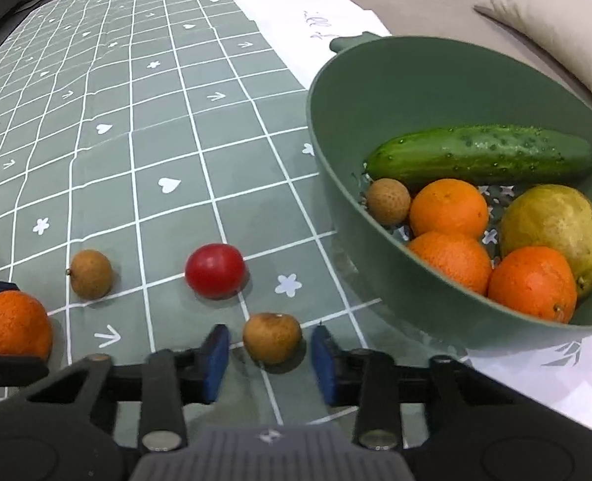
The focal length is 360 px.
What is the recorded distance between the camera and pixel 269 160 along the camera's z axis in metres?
0.246

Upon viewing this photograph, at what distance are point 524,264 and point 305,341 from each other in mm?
106

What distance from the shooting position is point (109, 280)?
0.594ft

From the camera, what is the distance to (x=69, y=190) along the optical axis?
0.231 metres

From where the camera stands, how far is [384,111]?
216 millimetres

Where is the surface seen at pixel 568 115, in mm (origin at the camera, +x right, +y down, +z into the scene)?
(177, -81, 181)

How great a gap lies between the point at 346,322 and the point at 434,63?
168 mm

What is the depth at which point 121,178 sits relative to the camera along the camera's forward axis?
0.237m

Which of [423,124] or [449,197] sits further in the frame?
[423,124]

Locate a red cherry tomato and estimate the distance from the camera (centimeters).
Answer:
(214, 270), 17.2 centimeters

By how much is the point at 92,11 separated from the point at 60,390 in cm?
67.9

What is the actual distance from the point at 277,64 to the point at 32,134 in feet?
0.807

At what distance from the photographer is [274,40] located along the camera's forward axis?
1.176 ft

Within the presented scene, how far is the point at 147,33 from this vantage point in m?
0.390

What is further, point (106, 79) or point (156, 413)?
point (106, 79)

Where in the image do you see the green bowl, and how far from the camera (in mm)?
(341, 121), 190 mm

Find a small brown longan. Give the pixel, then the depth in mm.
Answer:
(272,337), 154 mm

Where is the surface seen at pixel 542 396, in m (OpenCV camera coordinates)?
(0.134, 0.082, 0.153)

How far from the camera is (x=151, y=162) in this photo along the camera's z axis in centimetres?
24.5

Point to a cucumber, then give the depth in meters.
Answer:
[482,154], 0.184 meters

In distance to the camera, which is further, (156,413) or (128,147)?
(128,147)
